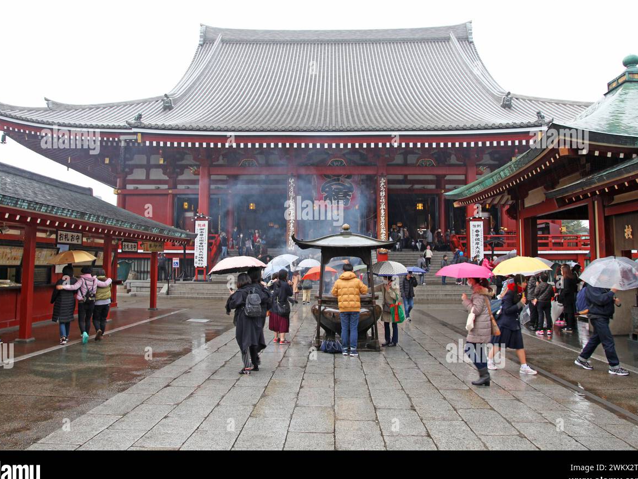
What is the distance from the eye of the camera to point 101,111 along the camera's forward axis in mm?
21283

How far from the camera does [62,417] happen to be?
13.5 ft

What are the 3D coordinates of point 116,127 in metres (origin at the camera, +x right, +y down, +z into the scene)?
(-8.89, -4.91, 17.92)

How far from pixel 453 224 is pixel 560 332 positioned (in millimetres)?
13131

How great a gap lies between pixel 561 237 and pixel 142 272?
1954 centimetres

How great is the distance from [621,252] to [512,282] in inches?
170

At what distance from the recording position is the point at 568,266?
31.7 feet

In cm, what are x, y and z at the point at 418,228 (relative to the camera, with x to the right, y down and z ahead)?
(561, -60, 2340)

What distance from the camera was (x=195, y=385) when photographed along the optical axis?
210 inches

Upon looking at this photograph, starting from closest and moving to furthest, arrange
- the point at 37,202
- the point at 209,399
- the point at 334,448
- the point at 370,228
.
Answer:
the point at 334,448, the point at 209,399, the point at 37,202, the point at 370,228

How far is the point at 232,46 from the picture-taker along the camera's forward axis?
29.0 m

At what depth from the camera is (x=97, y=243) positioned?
12.4 m

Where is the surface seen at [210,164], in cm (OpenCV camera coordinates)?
(-520, -360, 1976)

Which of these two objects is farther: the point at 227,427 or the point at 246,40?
the point at 246,40

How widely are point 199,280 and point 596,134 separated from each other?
1560 centimetres

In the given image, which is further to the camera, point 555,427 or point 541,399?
point 541,399

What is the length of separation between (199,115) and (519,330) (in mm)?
18879

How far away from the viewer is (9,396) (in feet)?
15.7

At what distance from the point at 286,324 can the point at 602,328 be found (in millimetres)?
4989

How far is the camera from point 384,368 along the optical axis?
6378 millimetres

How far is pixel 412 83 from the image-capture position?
24934mm

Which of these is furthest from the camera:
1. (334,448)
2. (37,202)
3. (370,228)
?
(370,228)

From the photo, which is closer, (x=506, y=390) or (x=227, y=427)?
(x=227, y=427)
